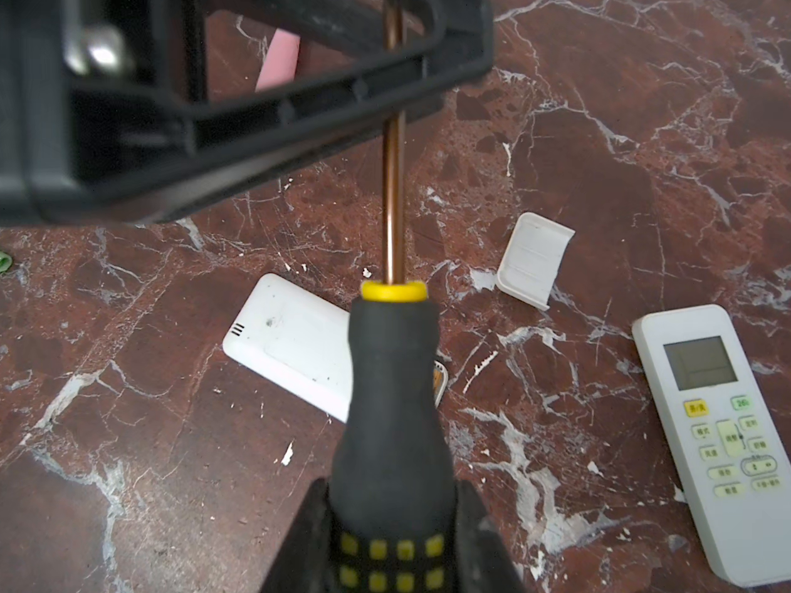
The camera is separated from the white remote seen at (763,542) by 8 inches.
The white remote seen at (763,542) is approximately 2 inches in width.
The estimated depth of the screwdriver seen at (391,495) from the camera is 3 inches.
